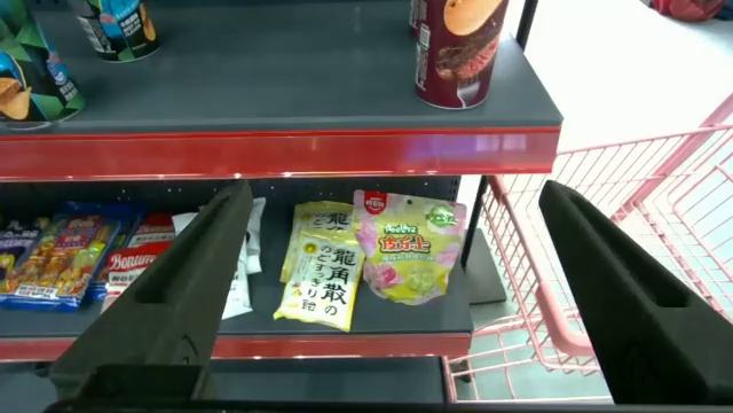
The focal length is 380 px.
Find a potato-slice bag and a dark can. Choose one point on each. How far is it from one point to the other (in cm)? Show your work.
Potato-slice bag: at (408, 227), depth ≈ 56.8 cm
Dark can: at (41, 99), depth ≈ 30.8 cm
Gap across the image ≈ 35.0 cm
Depth gap = 56.8 - 30.8 = 26.0 cm
Straight-line distance = √(gap across the image² + depth gap²) = √(35.0² + 26.0²) = 43.6 cm
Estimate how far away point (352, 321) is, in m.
0.636
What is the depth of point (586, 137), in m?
1.793
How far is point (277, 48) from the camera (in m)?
0.426
